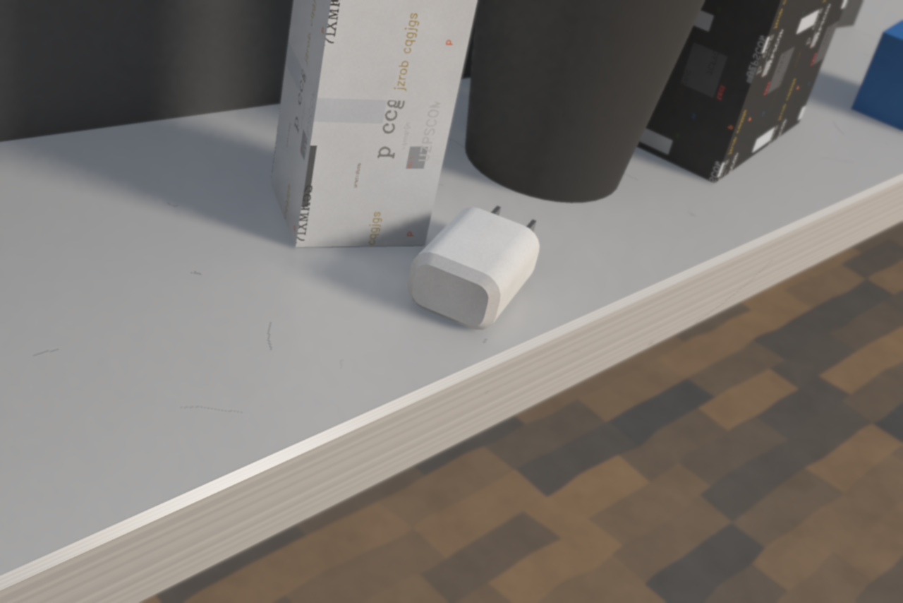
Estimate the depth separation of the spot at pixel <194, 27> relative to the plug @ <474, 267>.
6.6 cm
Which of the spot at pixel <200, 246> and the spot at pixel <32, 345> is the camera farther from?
the spot at pixel <200, 246>
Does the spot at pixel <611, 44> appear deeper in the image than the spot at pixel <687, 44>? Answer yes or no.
no
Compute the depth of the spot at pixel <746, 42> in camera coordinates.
44.5 cm
